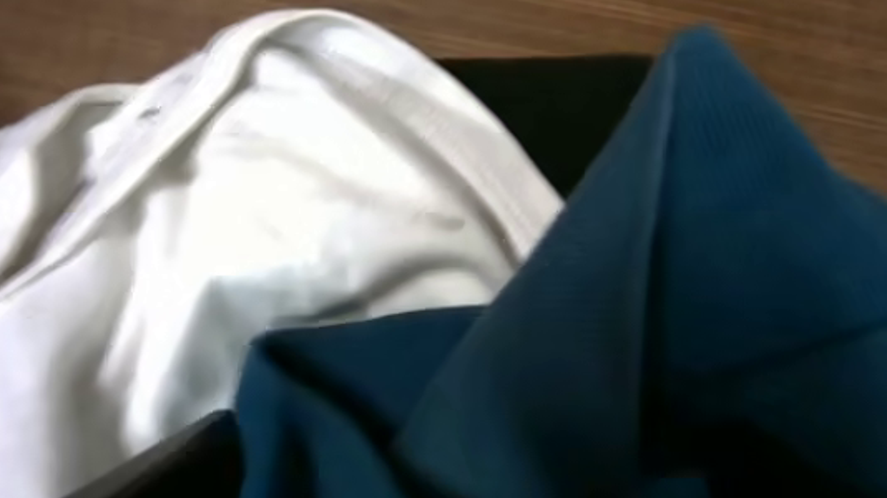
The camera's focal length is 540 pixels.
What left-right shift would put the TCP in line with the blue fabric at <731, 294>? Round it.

right 6 centimetres

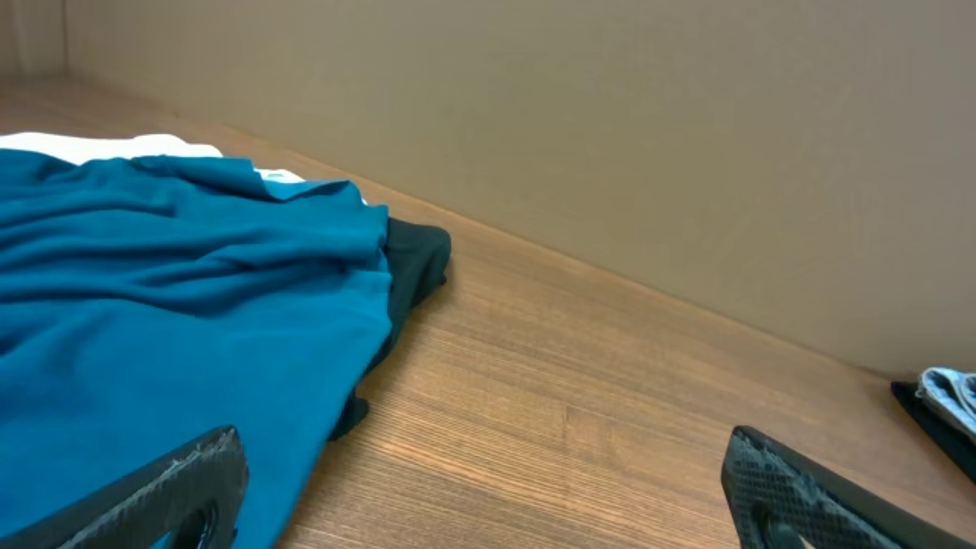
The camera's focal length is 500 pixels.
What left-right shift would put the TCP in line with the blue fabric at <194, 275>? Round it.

left 18 centimetres

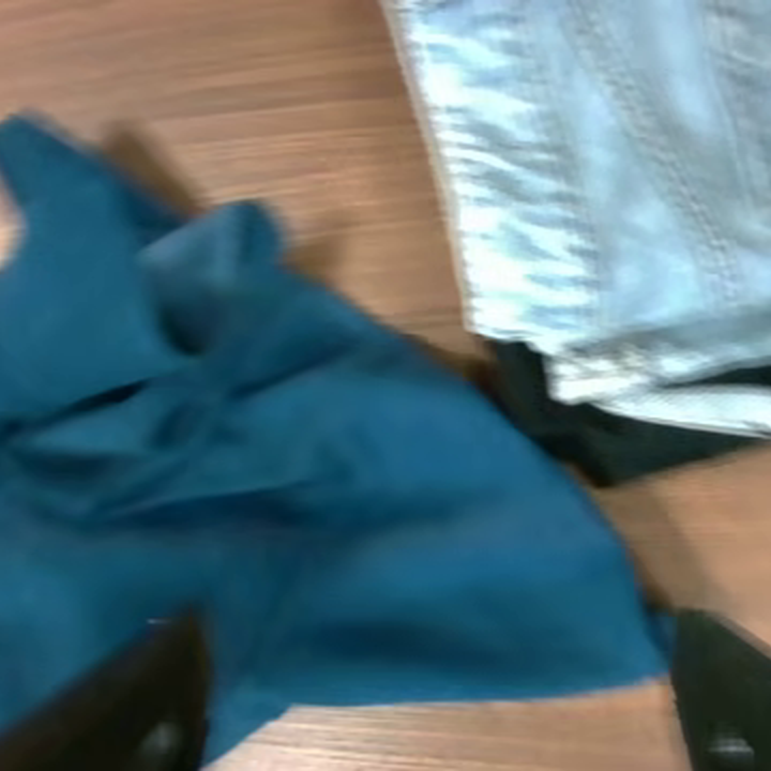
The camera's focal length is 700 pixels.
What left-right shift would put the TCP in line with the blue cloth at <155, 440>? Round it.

left 14 centimetres

